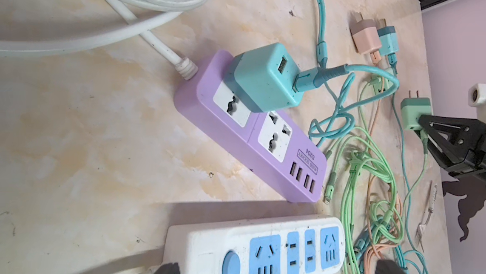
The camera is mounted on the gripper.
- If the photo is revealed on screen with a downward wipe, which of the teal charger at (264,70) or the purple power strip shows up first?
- The teal charger.
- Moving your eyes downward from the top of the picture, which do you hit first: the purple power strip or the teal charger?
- The teal charger.
